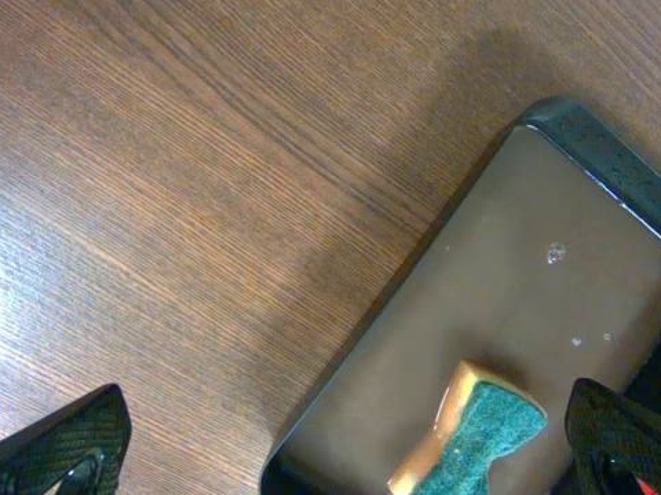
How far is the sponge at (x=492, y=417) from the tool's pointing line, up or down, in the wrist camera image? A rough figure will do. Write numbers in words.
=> twelve centimetres down
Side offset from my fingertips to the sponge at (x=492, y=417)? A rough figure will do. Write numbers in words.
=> eight centimetres to the right
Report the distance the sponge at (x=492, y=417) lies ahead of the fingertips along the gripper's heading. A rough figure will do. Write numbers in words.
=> eleven centimetres
